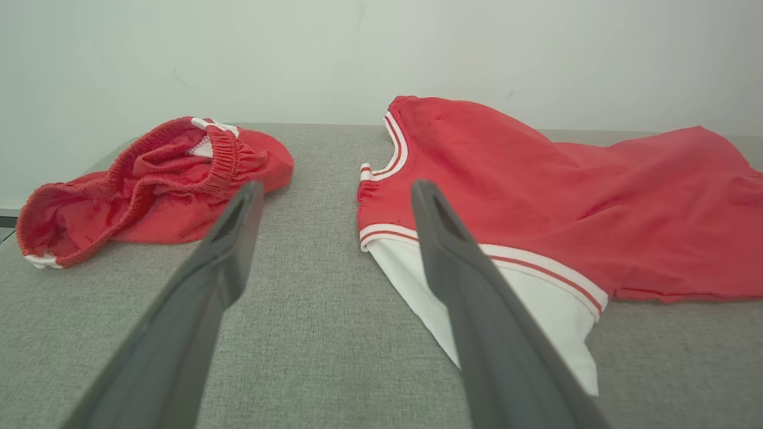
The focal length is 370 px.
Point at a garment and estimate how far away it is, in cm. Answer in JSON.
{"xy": [153, 201], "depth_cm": 28.3}
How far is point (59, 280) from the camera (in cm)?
26.3
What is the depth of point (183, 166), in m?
0.28
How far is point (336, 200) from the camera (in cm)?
32.7
